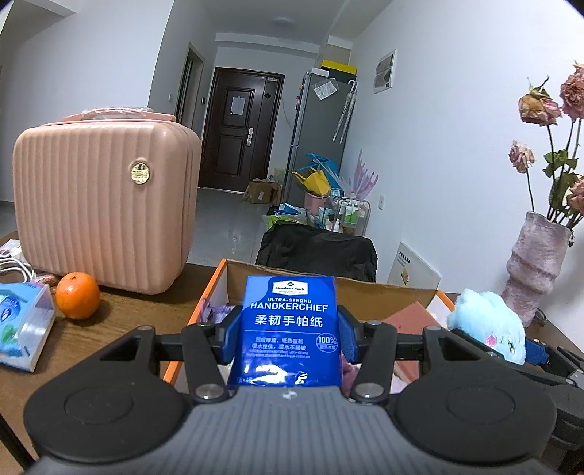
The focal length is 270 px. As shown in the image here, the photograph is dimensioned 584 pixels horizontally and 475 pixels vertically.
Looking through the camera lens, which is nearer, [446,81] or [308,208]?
[446,81]

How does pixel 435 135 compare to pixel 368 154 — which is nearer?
pixel 435 135

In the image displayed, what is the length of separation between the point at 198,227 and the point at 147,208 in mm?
2667

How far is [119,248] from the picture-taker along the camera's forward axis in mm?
302

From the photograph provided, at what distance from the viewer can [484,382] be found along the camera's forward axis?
0.052 metres

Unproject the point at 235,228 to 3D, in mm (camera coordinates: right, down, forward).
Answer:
(-609, -180, 3001)

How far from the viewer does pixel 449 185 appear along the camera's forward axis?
1.054m

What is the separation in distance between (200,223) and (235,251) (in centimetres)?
77.5

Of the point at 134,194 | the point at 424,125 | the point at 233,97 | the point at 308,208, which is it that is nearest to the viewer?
the point at 134,194

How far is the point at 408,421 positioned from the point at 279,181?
172.23 inches

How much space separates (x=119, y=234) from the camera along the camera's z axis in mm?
295

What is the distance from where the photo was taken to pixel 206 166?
14.342 feet

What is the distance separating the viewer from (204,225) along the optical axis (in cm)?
288.5

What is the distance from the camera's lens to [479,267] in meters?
0.826

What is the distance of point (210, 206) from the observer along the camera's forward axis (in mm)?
3563

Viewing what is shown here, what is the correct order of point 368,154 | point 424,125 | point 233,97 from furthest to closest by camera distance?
point 233,97
point 368,154
point 424,125

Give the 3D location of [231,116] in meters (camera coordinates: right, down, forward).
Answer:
(-0.973, -2.129, 4.103)

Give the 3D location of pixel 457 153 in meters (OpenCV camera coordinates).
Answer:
(0.739, -0.403, 0.998)

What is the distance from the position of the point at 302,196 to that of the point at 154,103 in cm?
181.1

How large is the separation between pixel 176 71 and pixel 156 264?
119.17 inches

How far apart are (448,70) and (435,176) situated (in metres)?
0.582

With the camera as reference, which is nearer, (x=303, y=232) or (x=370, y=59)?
(x=303, y=232)

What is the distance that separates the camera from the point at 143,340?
8.3 cm
